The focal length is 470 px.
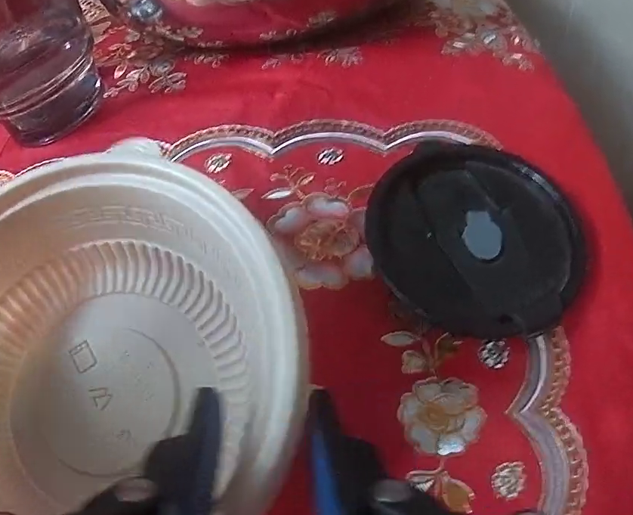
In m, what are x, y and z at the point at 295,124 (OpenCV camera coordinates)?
(-0.009, -0.064, 0.218)

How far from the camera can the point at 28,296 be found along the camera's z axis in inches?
6.05

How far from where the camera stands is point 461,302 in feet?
0.485

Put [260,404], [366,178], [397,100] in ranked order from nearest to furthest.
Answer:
[260,404], [366,178], [397,100]

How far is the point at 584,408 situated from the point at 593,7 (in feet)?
1.690

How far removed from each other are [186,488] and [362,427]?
0.243 feet

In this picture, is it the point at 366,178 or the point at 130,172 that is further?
the point at 366,178

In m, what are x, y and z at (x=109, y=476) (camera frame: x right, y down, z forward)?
(-0.068, 0.073, 0.132)

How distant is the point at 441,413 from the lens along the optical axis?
14.0 centimetres

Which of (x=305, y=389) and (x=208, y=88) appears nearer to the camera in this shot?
(x=305, y=389)

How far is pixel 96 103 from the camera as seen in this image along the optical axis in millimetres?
247

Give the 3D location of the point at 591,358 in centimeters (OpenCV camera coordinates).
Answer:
(10.0, 3.4, 14.4)

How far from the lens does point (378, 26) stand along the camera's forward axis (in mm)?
261

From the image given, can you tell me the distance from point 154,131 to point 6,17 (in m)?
0.102

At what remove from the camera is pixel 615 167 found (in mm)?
633

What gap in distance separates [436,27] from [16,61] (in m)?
0.242

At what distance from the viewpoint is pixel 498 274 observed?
15.3 cm

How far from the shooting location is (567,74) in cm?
50.8

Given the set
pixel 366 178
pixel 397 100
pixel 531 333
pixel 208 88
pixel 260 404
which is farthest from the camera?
pixel 208 88

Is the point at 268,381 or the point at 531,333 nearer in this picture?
the point at 268,381

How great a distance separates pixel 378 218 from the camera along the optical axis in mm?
168

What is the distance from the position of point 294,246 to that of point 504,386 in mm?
94

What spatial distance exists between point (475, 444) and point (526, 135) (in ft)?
0.480
